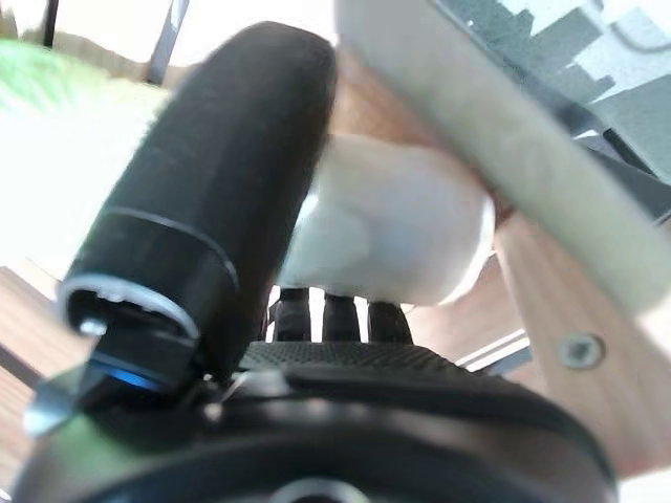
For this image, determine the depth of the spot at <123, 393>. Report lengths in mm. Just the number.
47
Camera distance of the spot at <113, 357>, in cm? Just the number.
4.7
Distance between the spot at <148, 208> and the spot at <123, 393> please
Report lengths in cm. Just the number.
2.8
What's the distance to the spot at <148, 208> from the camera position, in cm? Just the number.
5.1
